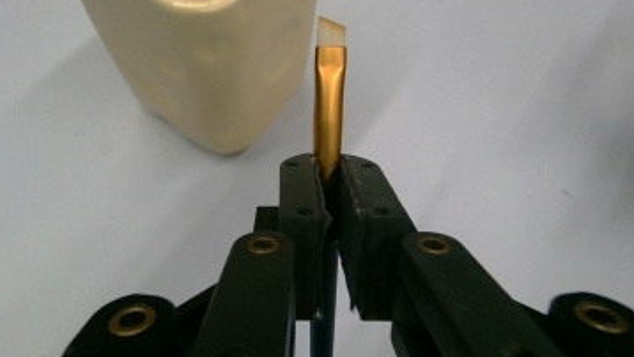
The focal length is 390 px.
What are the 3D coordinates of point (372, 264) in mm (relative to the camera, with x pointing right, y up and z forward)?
(11, -18, 79)

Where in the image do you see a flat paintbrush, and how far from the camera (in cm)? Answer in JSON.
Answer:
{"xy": [330, 101], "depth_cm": 9.4}

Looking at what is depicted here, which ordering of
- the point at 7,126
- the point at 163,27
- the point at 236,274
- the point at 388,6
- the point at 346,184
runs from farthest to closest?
the point at 388,6
the point at 7,126
the point at 163,27
the point at 346,184
the point at 236,274

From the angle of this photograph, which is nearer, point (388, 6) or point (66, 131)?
point (66, 131)

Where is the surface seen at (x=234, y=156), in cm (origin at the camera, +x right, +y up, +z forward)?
(-4.8, 1.3, 22.1)

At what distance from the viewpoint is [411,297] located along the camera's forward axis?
0.07 m

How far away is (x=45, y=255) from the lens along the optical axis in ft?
0.61

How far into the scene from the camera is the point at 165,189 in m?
0.21

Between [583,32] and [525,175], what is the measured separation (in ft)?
0.45

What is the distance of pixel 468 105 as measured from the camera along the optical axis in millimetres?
254

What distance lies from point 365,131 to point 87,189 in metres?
0.16

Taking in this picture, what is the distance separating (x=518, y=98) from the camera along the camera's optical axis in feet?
0.86

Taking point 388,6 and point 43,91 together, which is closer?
point 43,91

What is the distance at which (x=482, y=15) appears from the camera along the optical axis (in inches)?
11.36

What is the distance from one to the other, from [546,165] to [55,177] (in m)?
0.29

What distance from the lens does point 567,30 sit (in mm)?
291

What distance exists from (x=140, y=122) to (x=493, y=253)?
0.21 metres

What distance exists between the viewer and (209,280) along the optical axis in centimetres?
19.2
